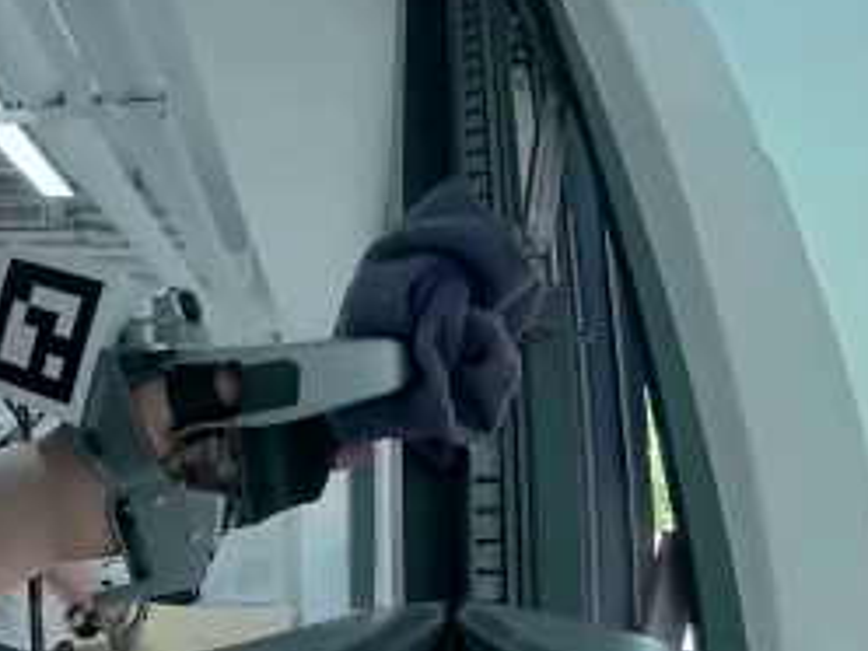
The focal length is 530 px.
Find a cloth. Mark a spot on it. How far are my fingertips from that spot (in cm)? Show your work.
Where the fingertips would meet: pixel (430, 604), depth ~ 10.7 cm
Cloth: pixel (446, 288), depth ~ 21.9 cm
Ahead = object depth - fingertip depth = 21.9 - 10.7 = 11.2 cm
Right of the fingertips ~ 0.0 cm
Down from the fingertips ~ -8.1 cm
Straight-line distance = sqrt(ahead**2 + right**2 + down**2) = sqrt(11.2**2 + 0.0**2 + (-8.1)**2) = 13.8 cm
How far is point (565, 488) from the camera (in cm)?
25.6
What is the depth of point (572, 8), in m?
0.306
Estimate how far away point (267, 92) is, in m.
0.628
